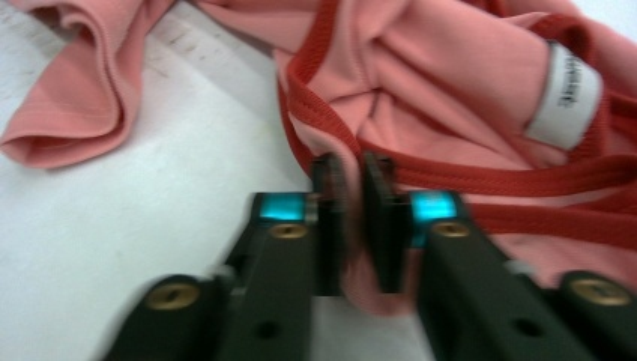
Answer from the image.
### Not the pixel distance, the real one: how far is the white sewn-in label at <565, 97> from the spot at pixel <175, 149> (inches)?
5.5 inches.

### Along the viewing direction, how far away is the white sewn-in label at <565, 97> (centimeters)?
10.8 centimeters.

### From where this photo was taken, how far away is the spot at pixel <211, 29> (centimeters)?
16.1 centimeters.

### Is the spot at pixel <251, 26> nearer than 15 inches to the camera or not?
Yes.

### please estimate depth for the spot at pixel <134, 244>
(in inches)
4.3 inches.

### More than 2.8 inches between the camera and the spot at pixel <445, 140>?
Yes.

